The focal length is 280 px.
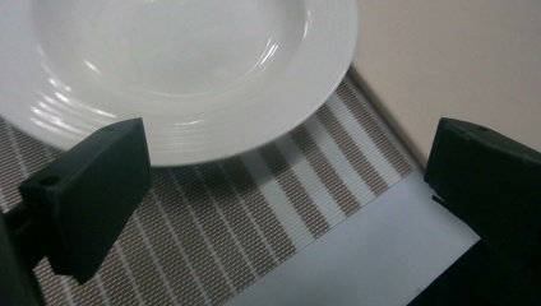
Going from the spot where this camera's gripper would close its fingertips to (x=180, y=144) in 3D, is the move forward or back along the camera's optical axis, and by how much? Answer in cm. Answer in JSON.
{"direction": "forward", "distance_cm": 1.9}

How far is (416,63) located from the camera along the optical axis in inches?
7.97

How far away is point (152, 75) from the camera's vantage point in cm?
16.6

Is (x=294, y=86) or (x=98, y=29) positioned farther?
(x=98, y=29)

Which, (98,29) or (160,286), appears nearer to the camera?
(160,286)

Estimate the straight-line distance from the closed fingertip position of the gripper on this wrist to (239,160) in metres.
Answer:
0.06

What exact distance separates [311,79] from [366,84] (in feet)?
0.18

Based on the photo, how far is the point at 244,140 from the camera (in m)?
0.13

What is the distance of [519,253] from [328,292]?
94mm

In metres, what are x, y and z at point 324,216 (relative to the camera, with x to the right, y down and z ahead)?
(0.030, 0.035, 0.154)

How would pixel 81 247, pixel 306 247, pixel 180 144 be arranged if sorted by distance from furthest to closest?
1. pixel 306 247
2. pixel 180 144
3. pixel 81 247

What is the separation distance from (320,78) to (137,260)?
131 mm

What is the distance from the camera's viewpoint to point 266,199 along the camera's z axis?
0.503 ft

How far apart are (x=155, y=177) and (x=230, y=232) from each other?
0.05m

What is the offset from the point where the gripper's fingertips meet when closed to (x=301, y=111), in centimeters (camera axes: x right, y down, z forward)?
(1.1, -1.6, 3.1)

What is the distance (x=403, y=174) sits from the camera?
0.560ft

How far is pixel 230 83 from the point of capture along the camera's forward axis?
17.0 cm

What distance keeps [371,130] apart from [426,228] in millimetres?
67

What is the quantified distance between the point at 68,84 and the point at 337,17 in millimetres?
154

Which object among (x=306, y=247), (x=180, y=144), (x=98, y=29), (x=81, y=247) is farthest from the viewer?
(x=98, y=29)

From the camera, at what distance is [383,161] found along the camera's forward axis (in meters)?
0.17

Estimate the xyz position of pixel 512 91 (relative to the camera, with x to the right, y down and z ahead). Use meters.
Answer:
(0.179, -0.046, 0.204)

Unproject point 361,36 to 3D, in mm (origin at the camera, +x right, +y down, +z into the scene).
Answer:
(68, -87, 205)

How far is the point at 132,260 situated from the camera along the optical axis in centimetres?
13.3

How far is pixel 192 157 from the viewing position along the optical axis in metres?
0.12

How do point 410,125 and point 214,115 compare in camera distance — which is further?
point 410,125

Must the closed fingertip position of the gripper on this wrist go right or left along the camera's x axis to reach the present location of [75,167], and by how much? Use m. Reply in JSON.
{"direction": "left", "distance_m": 0.048}
